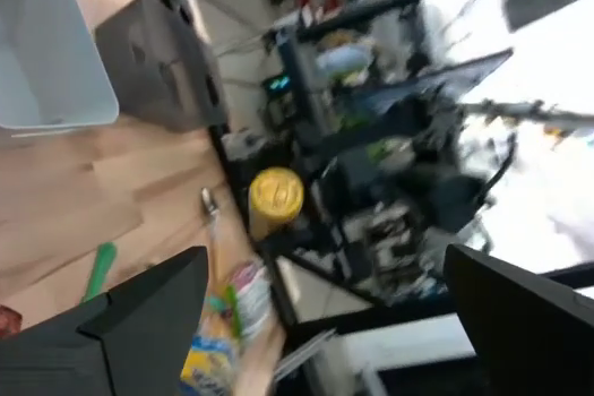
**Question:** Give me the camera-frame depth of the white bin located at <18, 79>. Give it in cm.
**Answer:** 33.4

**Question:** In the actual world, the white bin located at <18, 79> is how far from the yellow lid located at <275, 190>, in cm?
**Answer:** 25.8

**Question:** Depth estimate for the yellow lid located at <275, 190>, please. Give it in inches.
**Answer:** 13.3

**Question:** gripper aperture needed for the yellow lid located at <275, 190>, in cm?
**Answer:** 4.9

